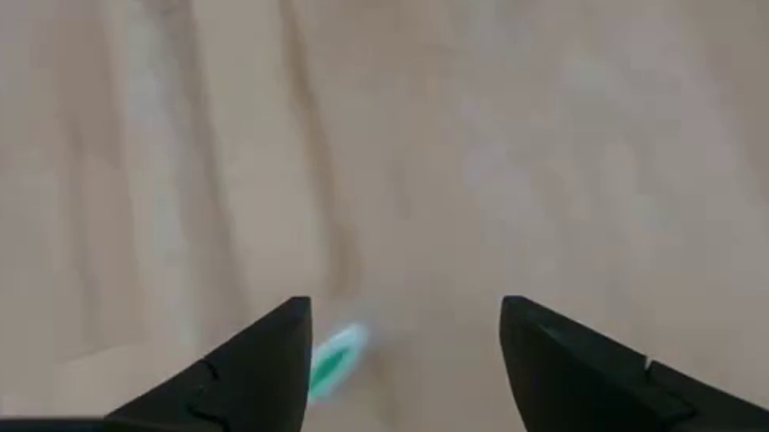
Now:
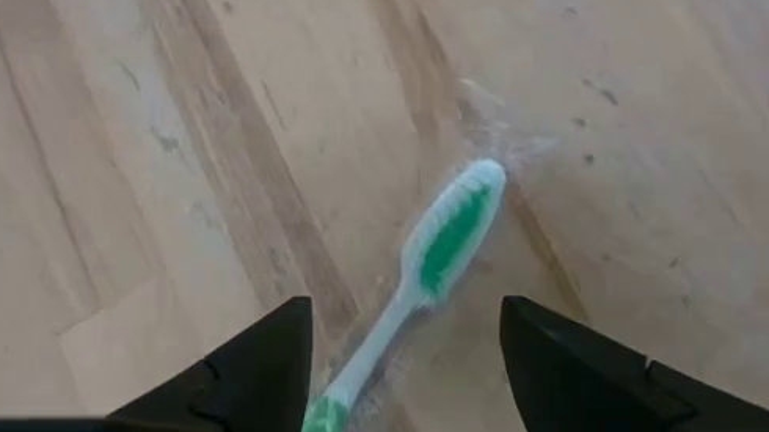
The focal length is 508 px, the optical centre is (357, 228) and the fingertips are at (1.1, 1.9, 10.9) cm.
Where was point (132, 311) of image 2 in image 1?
[121, 358]
